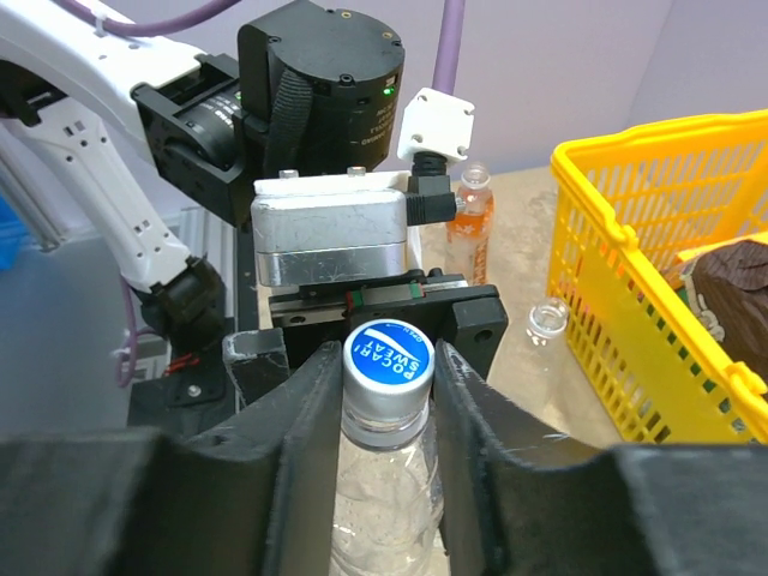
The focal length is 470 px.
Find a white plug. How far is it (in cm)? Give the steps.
Position in the image: (438, 120)
Endpoints: (402, 121), (470, 134)
Apparent span = sqrt((470 - 402)^2 + (134 - 121)^2) = 69 px
Actual span: about 2.1 cm
Distance from the camera = focal length * actual span / apparent span = 470 * 2.1 / 69 = 14.3 cm
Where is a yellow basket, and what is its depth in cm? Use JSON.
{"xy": [654, 191], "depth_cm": 56.4}
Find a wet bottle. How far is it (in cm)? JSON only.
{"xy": [377, 347], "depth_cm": 13.8}
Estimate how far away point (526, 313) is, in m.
0.657
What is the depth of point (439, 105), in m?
0.139
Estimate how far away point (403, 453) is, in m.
0.150
